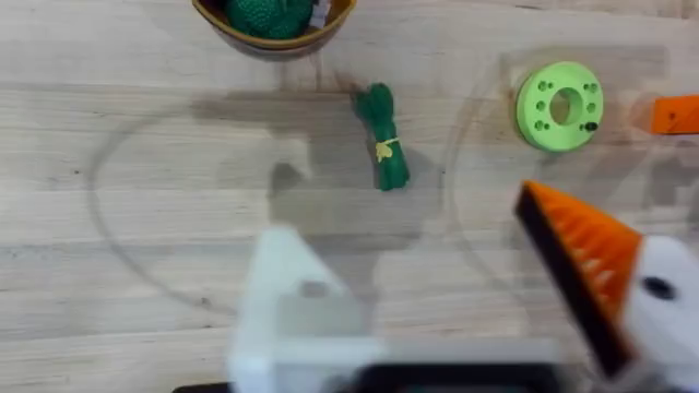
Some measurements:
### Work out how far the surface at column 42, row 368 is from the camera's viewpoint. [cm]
36.1 centimetres

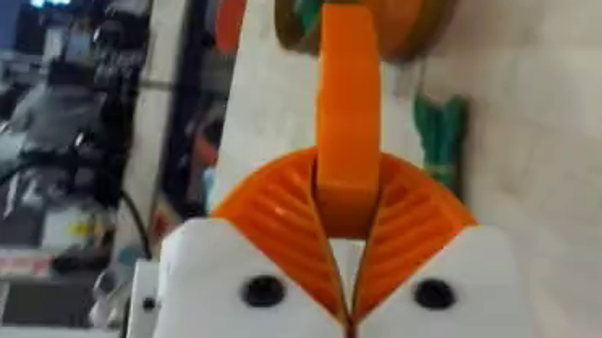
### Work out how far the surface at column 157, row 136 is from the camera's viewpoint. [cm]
215.0 centimetres

